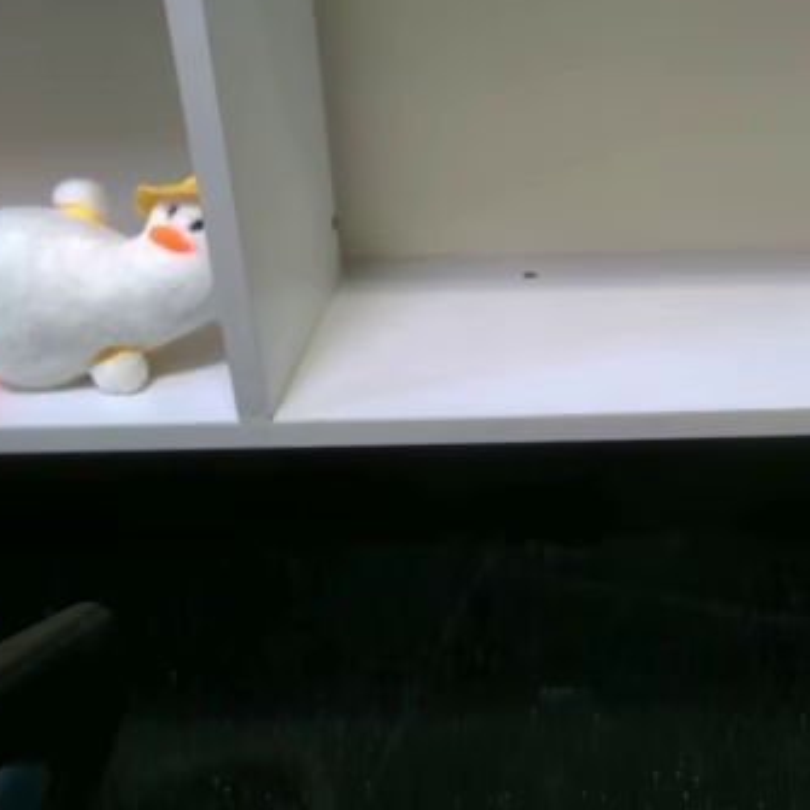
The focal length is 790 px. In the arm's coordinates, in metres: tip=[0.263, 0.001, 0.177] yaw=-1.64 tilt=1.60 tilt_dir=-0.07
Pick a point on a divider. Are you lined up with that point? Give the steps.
Divider: pixel (255, 170)
Going straight down, the gripper lands: below the picture
Gap right in the picture ≈ -0.100 m
Gap up in the picture ≈ 0.233 m
Picture right, in the arm's axes = (cos(yaw), sin(yaw)) = (cos(-1.64), sin(-1.64)) = (-0.069, -0.998)
Picture up, in the arm's axes = (-sin(yaw), cos(yaw)) = (0.998, -0.069)
Move = gap right · picture right + gap up · picture up = -0.100 · (-0.069, -0.998) + 0.233 · (0.998, -0.069) = (0.239, 0.084) m
Target = tip + move = (0.263, 0.001) + (0.239, 0.084) = (0.502, 0.085) m
Distance to move = √(0.239² + 0.084²) = 0.253 m
Lined up (within 0.02 m)? 0.253 ≥ 0.02, so no
